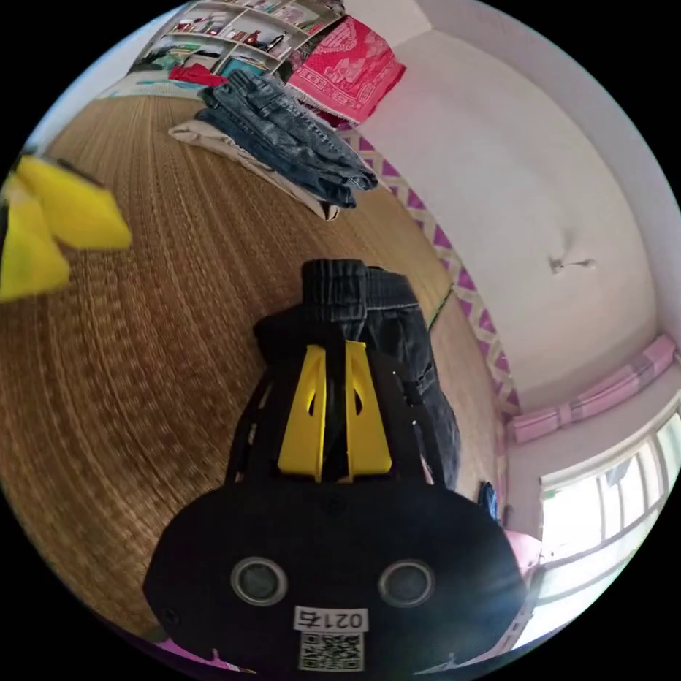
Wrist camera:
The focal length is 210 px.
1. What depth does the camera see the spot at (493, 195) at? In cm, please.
115.6 centimeters
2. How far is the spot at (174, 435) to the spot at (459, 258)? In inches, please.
74.2 inches
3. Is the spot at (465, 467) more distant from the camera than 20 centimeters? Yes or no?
yes
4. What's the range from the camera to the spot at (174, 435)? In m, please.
0.118 meters
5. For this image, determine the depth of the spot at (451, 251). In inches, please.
58.2 inches
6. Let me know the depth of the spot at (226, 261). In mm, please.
206 millimeters
